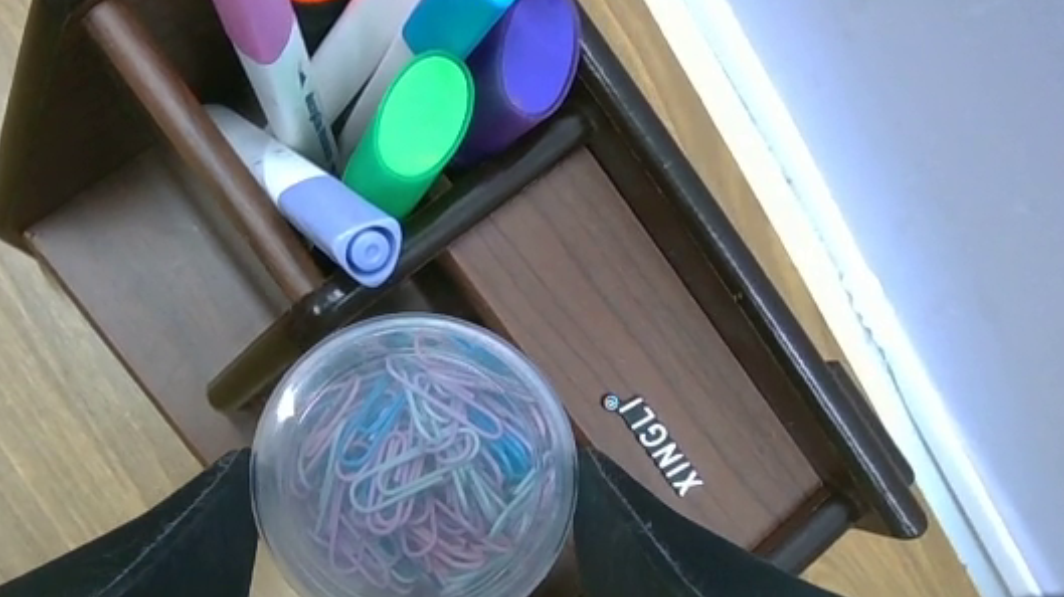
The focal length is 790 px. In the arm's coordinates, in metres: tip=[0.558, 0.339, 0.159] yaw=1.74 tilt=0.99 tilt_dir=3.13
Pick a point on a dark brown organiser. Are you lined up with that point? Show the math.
Dark brown organiser: pixel (588, 244)
Spot straight below the gripper: (415, 468)
Offset right in the image ≈ 0.037 m
Offset up in the image ≈ 0.046 m
Image right, in the arm's axes = (cos(yaw), sin(yaw)) = (cos(1.74), sin(1.74)) = (-0.168, 0.986)
Image up, in the arm's axes = (-sin(yaw), cos(yaw)) = (-0.986, -0.168)
Move = offset right × image right + offset up × image up = 0.037 × (-0.168, 0.986) + 0.046 × (-0.986, -0.168) = (-0.052, 0.029) m
Target = tip + move = (0.558, 0.339) + (-0.052, 0.029) = (0.506, 0.368) m
Distance to move = √((-0.052)² + 0.029²) = 0.060 m
Lined up (within 0.02 m)? 0.060 ≥ 0.02, so no
